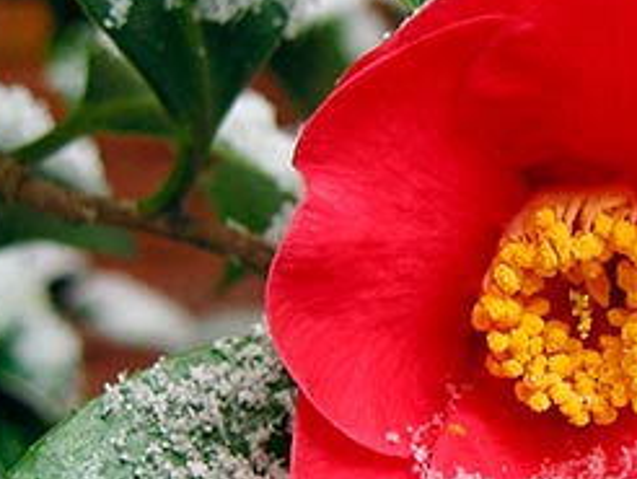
- Length of the straight line joining the red petal at (392, 242) and the red camellia flower at (599, 304)?
(A) 7 mm (B) 12 mm (C) 22 mm
- (C) 22 mm
